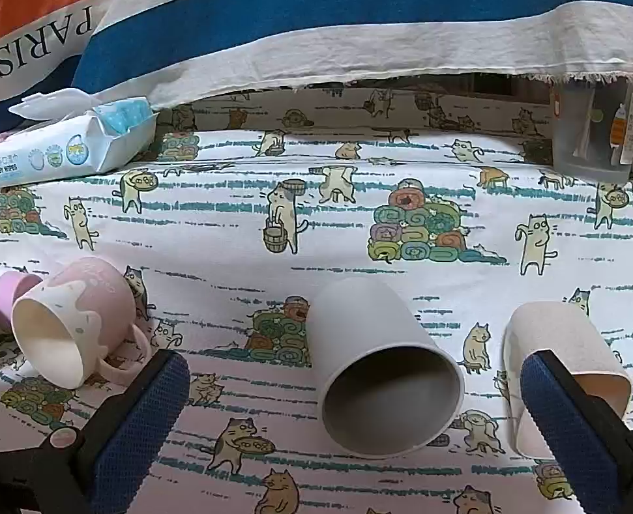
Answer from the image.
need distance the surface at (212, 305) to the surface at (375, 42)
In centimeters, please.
roughly 25.2 centimeters
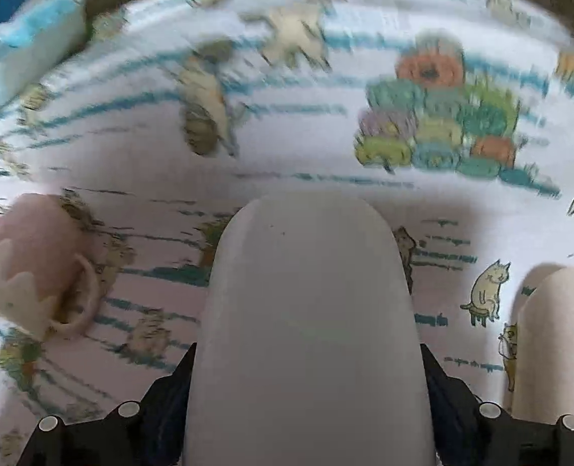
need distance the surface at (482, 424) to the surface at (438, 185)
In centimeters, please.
roughly 8.6 centimeters
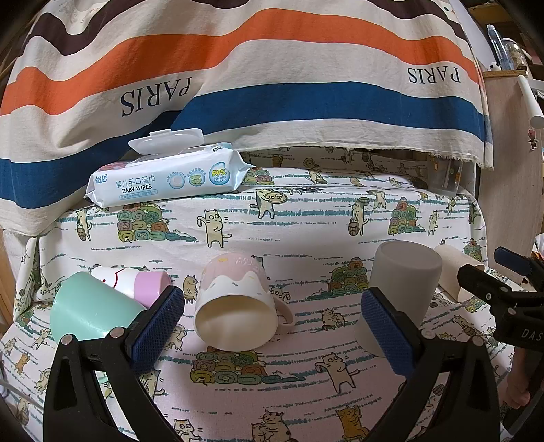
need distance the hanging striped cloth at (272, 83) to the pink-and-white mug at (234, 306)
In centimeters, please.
roughly 29.9 centimeters
